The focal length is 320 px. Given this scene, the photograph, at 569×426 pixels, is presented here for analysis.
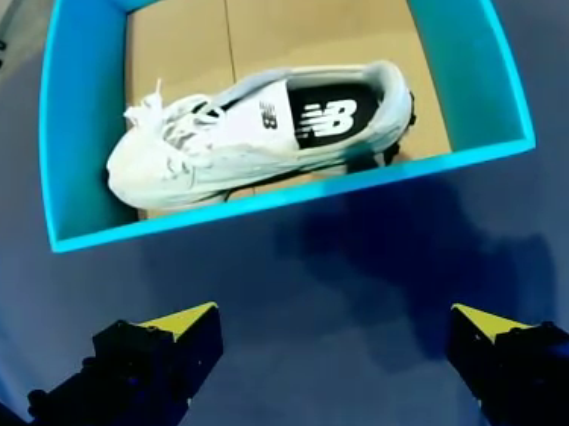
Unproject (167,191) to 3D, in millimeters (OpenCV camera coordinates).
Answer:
(-102, -17, 265)

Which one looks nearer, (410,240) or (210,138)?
(210,138)

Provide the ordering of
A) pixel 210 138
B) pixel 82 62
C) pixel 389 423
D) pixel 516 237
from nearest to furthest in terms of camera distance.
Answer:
pixel 210 138 < pixel 82 62 < pixel 516 237 < pixel 389 423

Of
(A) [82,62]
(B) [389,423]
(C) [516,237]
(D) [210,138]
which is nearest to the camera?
(D) [210,138]

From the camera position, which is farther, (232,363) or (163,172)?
(232,363)

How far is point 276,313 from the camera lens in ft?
1.086

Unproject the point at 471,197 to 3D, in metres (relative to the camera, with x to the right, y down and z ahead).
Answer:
(0.196, -0.014, 0.296)

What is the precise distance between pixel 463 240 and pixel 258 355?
25.9 centimetres

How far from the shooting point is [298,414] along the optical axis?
33.6 cm

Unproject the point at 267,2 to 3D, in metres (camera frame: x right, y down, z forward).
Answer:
(-0.028, -0.242, 0.312)

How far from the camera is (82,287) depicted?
0.371 m

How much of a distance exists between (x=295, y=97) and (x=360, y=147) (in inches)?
3.20

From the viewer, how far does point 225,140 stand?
23.1 cm

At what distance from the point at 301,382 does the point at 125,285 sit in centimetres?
24.0

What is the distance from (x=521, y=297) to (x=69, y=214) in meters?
0.481

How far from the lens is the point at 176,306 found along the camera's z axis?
0.348 metres

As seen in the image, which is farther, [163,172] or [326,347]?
[326,347]

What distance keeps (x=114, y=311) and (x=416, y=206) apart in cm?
38.9

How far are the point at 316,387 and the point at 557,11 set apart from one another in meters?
0.605

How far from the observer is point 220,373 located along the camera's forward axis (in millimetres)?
346

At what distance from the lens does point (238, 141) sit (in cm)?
22.8

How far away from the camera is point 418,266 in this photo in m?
0.308

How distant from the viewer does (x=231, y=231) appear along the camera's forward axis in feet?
1.091
